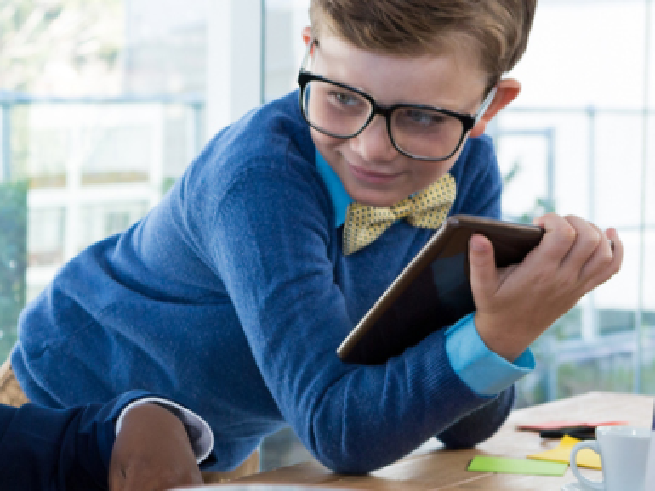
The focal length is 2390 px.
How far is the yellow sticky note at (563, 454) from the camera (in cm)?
169.8
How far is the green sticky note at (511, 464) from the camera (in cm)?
165.9
